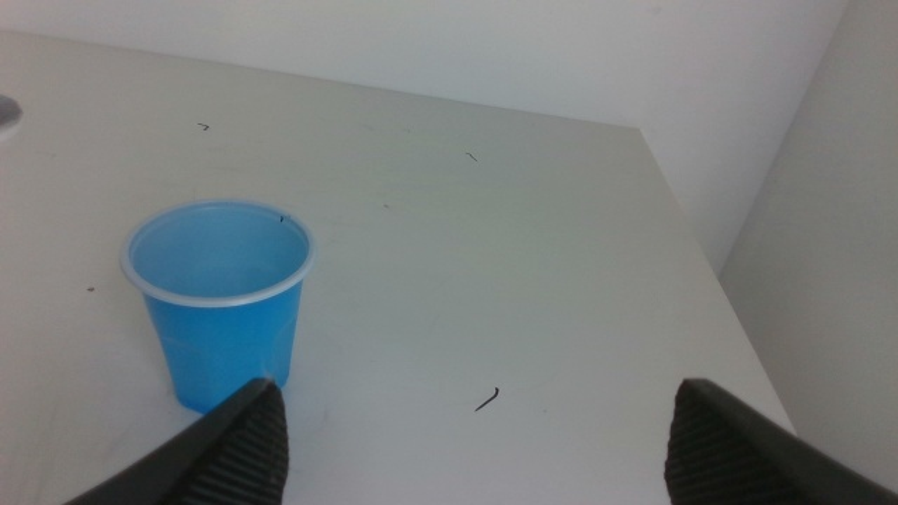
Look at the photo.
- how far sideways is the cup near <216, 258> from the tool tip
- Left by 11.5 centimetres.
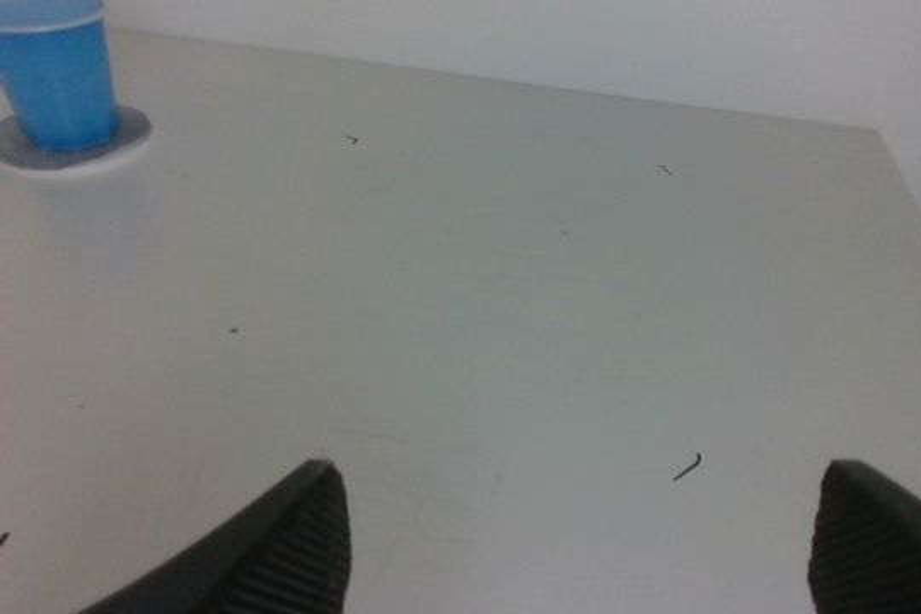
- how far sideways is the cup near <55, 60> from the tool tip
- Left by 27.5 centimetres.
